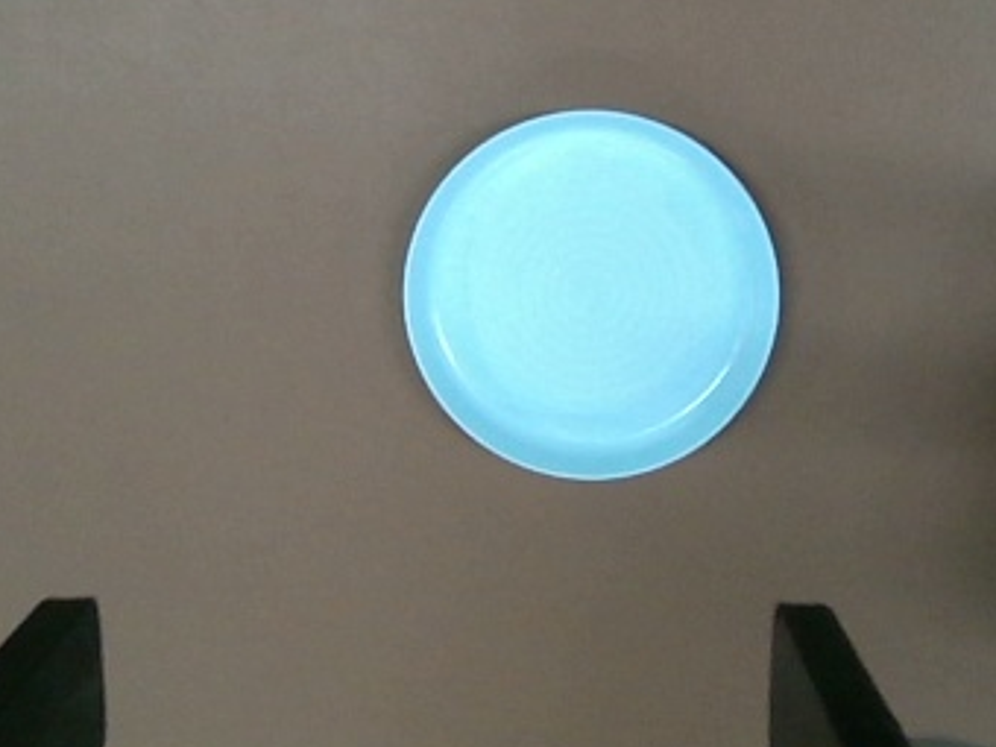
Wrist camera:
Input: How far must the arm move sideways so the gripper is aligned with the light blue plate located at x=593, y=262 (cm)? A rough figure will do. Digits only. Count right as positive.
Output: 5
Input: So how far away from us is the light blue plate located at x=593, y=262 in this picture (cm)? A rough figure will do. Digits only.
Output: 57
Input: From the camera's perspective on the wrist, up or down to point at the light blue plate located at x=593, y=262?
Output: up
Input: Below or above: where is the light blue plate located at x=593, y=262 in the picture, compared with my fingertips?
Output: above
